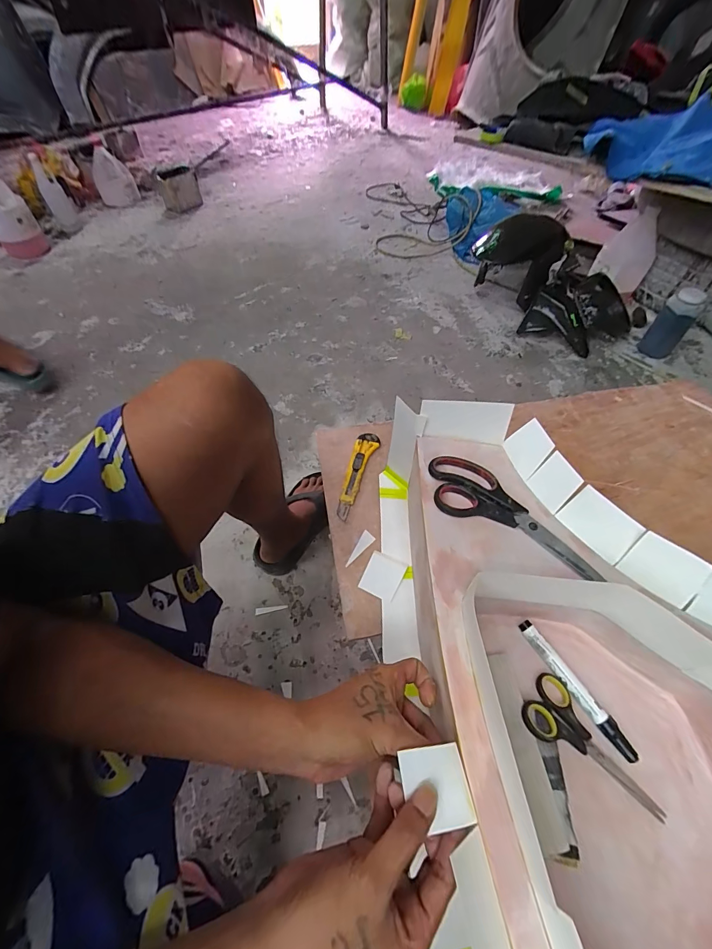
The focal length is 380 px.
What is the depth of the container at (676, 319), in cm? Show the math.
Edges: (696, 288), (648, 358)
Actual size parallel to the image plane ≈ 25.3 cm
Size in pixels = √((696 − 648)² + (358 − 288)²) = 85 px
Distance = focal length × actual size / size in pixels = 380 × 25.3 / 85 = 113.1 cm
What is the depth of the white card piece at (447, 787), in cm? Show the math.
Edges: (425, 746), (447, 833)
Actual size parallel to the image plane ≈ 6.7 cm
Size in pixels = √((447 − 425)² + (833 − 746)²) = 90 px
Distance = focal length × actual size / size in pixels = 380 × 6.7 / 90 = 28.3 cm
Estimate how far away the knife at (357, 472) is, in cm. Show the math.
Edges: (374, 434), (337, 516)
Actual size parallel to the image plane ≈ 14.7 cm
Size in pixels = √((374 − 337)² + (516 − 434)²) = 90 px
Distance = focal length × actual size / size in pixels = 380 × 14.7 / 90 = 62.1 cm
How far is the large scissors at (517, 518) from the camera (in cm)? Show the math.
Edges: (434, 497), (605, 579)
Actual size parallel to the image plane ≈ 20.8 cm
Size in pixels = √((605 − 434)² + (579 − 497)²) = 190 px
Distance = focal length × actual size / size in pixels = 380 × 20.8 / 190 = 41.6 cm
